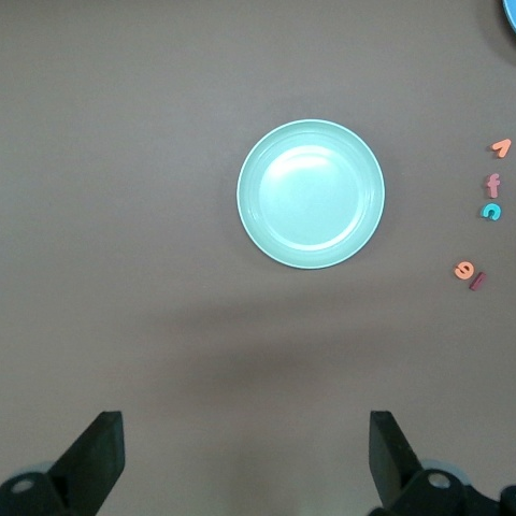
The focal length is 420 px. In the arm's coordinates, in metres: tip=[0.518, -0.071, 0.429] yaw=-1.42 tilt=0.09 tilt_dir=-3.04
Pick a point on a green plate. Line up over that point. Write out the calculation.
Green plate: at (311, 194)
Where the gripper would land: (268, 255)
Gap right in the picture: about 0.060 m
Gap up in the picture: about 0.082 m
Picture right, in the arm's axes = (cos(yaw), sin(yaw)) = (cos(-1.42), sin(-1.42)) = (0.150, -0.989)
Picture up, in the arm's axes = (-sin(yaw), cos(yaw)) = (0.989, 0.150)
Move = gap right * picture right + gap up * picture up = 0.060 * (0.150, -0.989) + 0.082 * (0.989, 0.150) = (0.090, -0.047) m
Target = tip + move = (0.518, -0.071) + (0.090, -0.047) = (0.608, -0.118) m
Length of the move = sqrt(0.090^2 + (-0.047)^2) = 0.102 m
Already lined up (within 0.02 m)? 0.102 >= 0.02, so no
